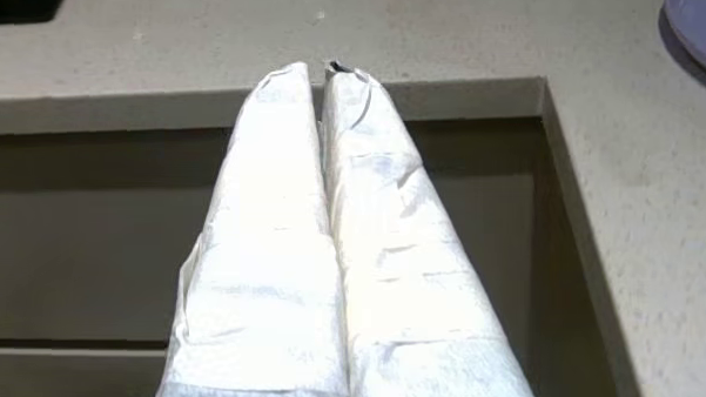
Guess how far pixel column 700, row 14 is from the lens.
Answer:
56.7cm
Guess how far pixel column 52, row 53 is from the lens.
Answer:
57.7cm
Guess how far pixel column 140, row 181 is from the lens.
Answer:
63.1cm
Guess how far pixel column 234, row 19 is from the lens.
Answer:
59.2cm
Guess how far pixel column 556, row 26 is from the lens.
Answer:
56.4cm
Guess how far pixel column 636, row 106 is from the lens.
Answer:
51.5cm
